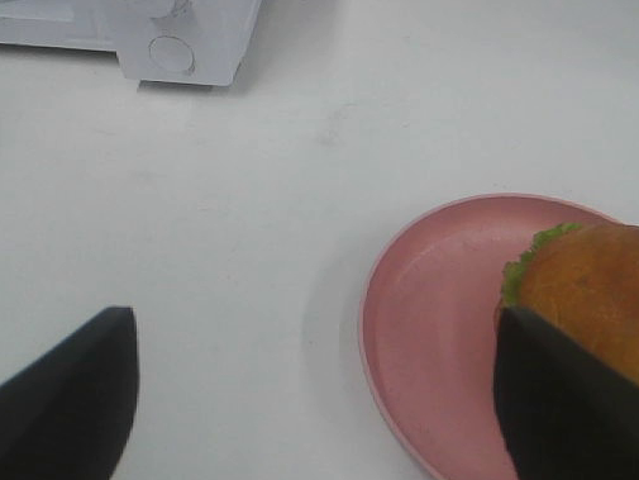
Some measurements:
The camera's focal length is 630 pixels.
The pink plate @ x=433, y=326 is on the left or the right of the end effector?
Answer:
right
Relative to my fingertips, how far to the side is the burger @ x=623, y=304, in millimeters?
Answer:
right: 139 mm
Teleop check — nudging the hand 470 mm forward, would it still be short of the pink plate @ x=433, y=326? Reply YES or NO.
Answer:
NO
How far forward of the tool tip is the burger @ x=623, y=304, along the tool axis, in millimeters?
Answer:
143 mm
